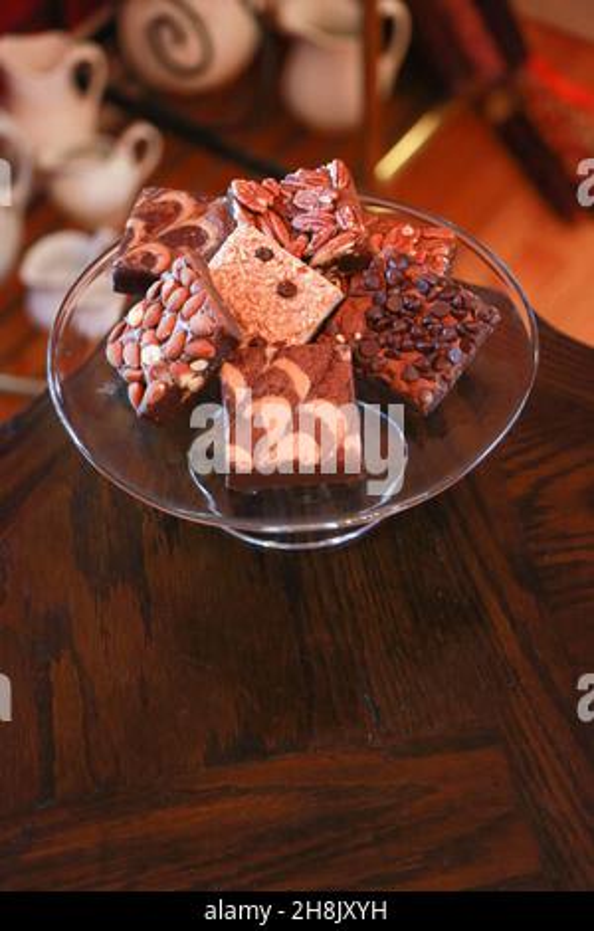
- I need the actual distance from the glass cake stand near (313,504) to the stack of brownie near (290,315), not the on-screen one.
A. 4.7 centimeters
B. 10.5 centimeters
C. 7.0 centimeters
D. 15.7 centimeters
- B
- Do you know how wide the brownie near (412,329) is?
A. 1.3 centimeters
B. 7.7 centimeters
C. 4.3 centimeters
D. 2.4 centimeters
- B
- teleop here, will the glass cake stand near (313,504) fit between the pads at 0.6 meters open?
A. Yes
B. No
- A
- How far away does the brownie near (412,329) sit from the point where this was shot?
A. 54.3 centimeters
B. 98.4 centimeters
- B
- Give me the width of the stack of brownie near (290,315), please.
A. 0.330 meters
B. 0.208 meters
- B
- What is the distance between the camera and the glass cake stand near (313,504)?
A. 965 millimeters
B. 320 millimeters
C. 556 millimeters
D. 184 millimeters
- A
